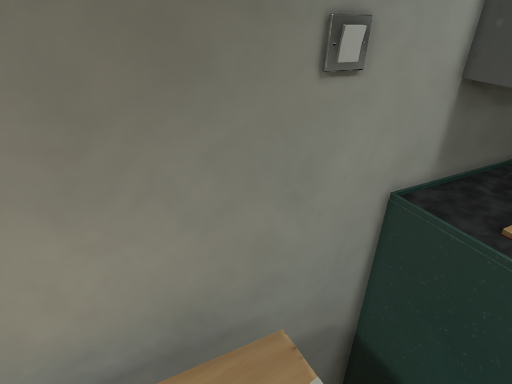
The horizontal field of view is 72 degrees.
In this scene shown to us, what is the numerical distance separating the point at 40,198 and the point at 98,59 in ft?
0.637

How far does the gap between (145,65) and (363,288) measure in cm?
79.0

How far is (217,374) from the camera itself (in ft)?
1.934

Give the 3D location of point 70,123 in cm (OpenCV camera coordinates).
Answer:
(-23.0, -8.5, 43.6)

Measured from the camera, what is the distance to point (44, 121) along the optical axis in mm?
422

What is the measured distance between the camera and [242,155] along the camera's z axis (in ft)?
1.901

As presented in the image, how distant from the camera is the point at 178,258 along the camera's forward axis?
609 mm

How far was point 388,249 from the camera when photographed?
85.6 centimetres

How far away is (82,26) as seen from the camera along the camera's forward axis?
399mm

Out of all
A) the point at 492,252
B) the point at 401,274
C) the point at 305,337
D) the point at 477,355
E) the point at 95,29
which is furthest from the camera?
the point at 305,337

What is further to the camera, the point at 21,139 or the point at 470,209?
the point at 470,209

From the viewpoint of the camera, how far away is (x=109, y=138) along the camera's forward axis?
467 millimetres

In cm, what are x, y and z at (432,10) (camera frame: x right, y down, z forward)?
(32.1, -33.0, 64.1)

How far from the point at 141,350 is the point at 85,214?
1.032 feet

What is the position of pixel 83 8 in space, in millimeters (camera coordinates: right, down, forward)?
(-192, -205, 392)

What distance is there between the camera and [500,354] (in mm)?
658

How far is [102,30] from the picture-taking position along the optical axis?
16.14 inches

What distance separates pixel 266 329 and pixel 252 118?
1.685 feet

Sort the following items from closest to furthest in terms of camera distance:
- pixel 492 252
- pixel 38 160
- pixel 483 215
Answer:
1. pixel 38 160
2. pixel 492 252
3. pixel 483 215

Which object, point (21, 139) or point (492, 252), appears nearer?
point (21, 139)

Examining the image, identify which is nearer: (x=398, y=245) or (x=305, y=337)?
(x=398, y=245)

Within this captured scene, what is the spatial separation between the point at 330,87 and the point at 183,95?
0.856ft

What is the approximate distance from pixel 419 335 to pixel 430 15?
68.5 cm
